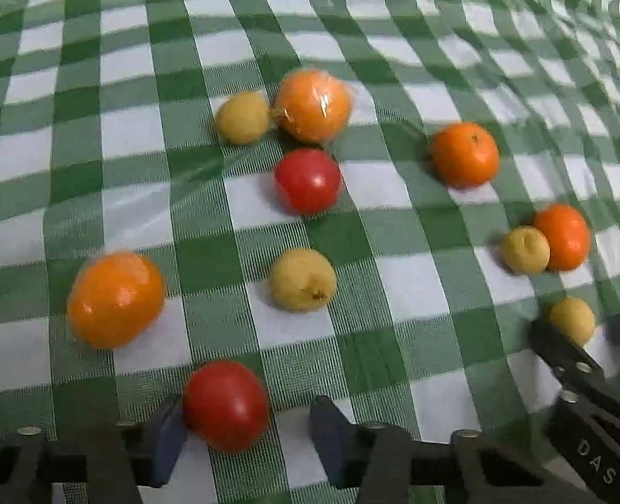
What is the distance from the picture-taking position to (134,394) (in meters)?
0.151

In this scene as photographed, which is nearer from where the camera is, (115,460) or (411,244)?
(115,460)

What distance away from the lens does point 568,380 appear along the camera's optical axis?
0.156 m

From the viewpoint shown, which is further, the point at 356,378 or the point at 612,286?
the point at 612,286

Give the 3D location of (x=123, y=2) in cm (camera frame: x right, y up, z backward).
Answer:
(-12.7, 18.8, -25.6)

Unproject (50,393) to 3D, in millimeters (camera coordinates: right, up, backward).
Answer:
(-103, -55, -142)

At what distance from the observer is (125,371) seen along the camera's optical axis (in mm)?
154

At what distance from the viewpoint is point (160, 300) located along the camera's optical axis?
15.9 cm

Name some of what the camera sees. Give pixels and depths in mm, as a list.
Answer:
- red tomato (227,404): 137 mm
- small yellow fruit (572,318): 191 mm

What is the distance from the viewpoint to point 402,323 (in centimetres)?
18.6

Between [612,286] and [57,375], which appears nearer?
[57,375]

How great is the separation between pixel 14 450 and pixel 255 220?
5.71 inches

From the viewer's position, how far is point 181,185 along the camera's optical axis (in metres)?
0.198

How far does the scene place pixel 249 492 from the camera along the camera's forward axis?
140mm

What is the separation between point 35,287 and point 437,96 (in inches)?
10.06

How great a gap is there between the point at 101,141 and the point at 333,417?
175mm

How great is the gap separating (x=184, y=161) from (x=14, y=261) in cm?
9.5

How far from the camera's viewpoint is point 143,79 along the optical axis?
0.223 metres
